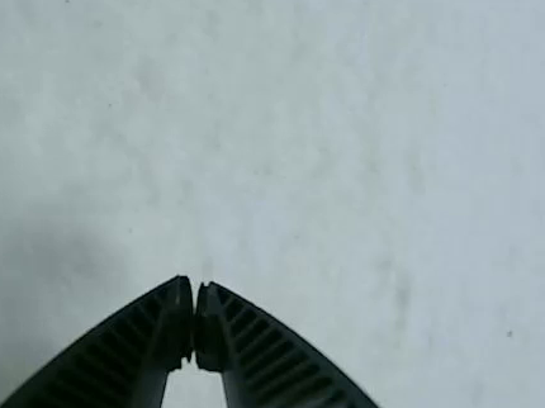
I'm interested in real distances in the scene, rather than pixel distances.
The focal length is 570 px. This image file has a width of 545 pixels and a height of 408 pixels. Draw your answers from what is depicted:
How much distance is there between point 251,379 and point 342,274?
0.097m

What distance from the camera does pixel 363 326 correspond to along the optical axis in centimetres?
19.2

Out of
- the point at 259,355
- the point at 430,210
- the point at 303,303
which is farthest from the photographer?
the point at 430,210

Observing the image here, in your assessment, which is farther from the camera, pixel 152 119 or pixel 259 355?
pixel 152 119

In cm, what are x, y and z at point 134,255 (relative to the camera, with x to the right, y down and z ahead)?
(-3.9, 1.4, 15.9)

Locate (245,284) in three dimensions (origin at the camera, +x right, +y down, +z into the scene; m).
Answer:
(-0.008, 0.024, 0.174)

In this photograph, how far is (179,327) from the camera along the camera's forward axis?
0.120 metres

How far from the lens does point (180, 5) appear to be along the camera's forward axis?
17.9 centimetres

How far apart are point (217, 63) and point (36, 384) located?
0.118m

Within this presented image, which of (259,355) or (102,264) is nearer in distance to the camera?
(259,355)

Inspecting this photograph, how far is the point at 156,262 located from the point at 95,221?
0.068 feet

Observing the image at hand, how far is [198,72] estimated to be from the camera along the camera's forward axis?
0.584ft

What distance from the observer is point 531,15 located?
0.842ft

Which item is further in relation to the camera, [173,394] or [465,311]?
[465,311]

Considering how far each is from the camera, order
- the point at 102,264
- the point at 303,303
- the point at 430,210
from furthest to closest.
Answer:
the point at 430,210
the point at 303,303
the point at 102,264

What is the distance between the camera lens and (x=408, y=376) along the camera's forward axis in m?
0.198

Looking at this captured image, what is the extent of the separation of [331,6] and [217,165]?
0.244 feet

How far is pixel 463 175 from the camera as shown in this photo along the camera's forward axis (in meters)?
0.224

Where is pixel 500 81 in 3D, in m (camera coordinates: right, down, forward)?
(0.090, -0.048, 0.241)

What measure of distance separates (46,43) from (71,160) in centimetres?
3.3

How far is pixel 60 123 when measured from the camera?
0.155 m

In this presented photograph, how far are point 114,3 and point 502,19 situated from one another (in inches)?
6.32

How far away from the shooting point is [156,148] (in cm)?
16.7
